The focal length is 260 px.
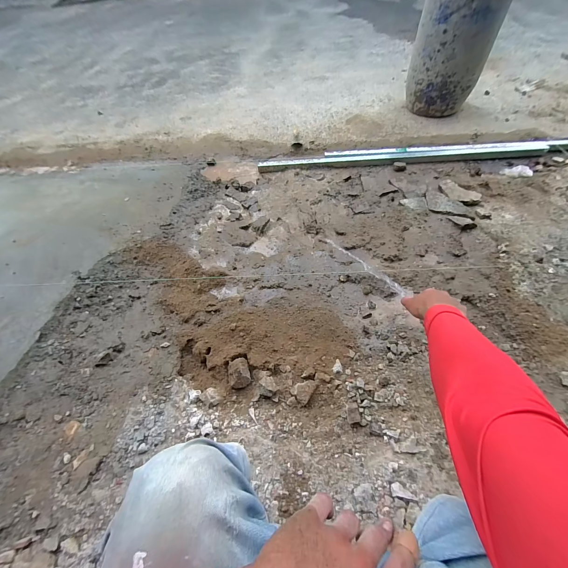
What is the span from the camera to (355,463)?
0.630 metres

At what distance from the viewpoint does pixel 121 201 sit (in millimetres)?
1312

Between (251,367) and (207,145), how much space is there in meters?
1.482

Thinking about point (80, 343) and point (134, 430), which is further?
point (80, 343)

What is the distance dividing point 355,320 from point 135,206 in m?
1.158

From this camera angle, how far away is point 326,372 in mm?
767

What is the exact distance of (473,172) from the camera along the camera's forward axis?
1.302 meters

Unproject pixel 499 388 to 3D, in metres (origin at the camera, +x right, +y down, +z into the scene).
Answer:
(0.218, 0.105, 0.266)

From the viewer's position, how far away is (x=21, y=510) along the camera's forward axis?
0.593 meters

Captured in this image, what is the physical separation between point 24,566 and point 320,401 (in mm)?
695

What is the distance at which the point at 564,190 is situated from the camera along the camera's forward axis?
1.168 m

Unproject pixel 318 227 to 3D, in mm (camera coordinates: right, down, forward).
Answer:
(144, -234, 1093)

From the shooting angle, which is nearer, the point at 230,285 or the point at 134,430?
the point at 134,430

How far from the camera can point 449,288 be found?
902 mm

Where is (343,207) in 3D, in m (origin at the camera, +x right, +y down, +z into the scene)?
(0.271, -0.345, 1.190)

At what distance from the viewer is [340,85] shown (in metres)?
1.957

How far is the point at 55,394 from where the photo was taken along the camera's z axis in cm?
76.5

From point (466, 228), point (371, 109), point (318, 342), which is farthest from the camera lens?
point (371, 109)

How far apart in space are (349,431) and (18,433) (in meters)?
0.874

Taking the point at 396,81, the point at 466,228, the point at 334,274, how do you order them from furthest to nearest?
the point at 396,81
the point at 466,228
the point at 334,274

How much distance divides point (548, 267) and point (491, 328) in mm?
372

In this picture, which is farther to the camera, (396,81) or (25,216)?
(396,81)

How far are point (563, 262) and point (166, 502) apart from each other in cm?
135.2
